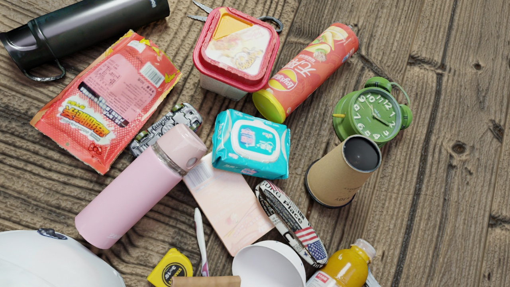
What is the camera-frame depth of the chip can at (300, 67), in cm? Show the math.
Edges: (260, 114), (353, 31)
Physical span parallel to the image plane ≈ 21.9 cm
Apparent span = sqrt((353 - 260)^2 + (114 - 31)^2) = 125 px
Focal length ≈ 370 px
Distance from the camera = focal length * physical span / apparent span = 370 * 21.9 / 125 = 64.8 cm
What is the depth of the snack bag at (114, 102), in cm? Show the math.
Edges: (150, 40), (65, 149)
Physical span parallel to the image plane ≈ 21.2 cm
Apparent span = sqrt((150 - 65)^2 + (149 - 40)^2) = 138 px
Distance from the camera = focal length * physical span / apparent span = 370 * 21.2 / 138 = 56.8 cm
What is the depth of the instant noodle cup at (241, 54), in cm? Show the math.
Edges: (250, 15), (219, 94)
Physical span parallel to the image plane ≈ 13.5 cm
Apparent span = sqrt((250 - 219)^2 + (94 - 15)^2) = 85 px
Distance from the camera = focal length * physical span / apparent span = 370 * 13.5 / 85 = 58.8 cm
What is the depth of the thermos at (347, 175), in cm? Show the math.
Edges: (368, 137), (316, 201)
Physical span parallel to the image plane ≈ 13.2 cm
Apparent span = sqrt((368 - 316)^2 + (201 - 137)^2) = 82 px
Distance from the camera = focal length * physical span / apparent span = 370 * 13.2 / 82 = 59.6 cm
